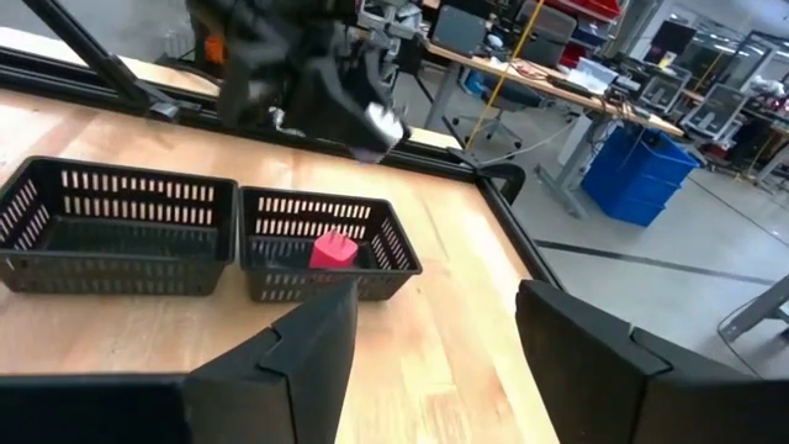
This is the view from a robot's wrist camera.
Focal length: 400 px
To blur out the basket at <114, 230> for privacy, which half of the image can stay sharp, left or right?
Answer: Right
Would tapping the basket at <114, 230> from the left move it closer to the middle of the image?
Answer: Yes
